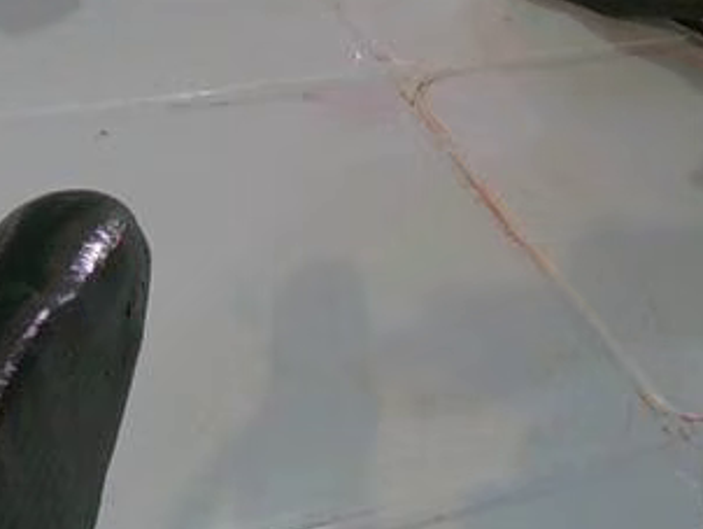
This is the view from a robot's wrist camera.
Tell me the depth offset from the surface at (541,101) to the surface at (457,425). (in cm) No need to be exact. -6 cm
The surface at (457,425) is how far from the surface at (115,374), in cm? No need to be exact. 9 cm
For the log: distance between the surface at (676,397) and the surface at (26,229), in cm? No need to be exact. 13 cm
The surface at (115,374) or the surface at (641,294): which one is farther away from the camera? the surface at (641,294)
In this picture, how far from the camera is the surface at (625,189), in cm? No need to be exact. 21 cm
